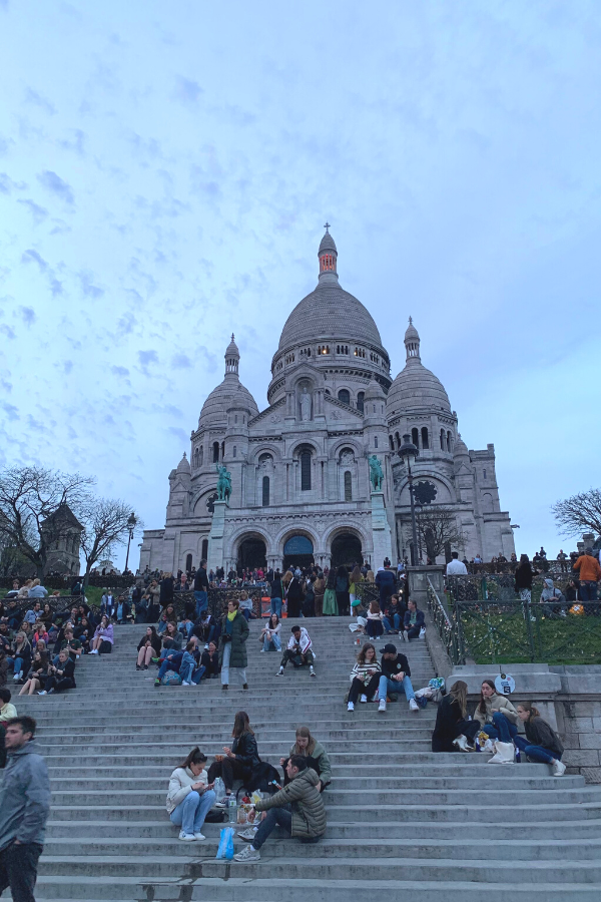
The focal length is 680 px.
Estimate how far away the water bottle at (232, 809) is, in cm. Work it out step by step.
Edge pixels: (232, 792), (232, 823)
Actual span ≈ 35.3 cm
Span in pixels = 823 − 792 = 31 px
Depth = focal length × actual span ÷ span in pixels = 680 × 35.3 ÷ 31 = 774.3 cm
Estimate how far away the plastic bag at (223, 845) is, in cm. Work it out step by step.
Edge pixels: (226, 827), (224, 859)
Actual span ≈ 33.0 cm
Span in pixels = √((226 − 224)² + (859 − 827)²) = 32 px
Depth = focal length × actual span ÷ span in pixels = 680 × 33.0 ÷ 32 = 701.2 cm
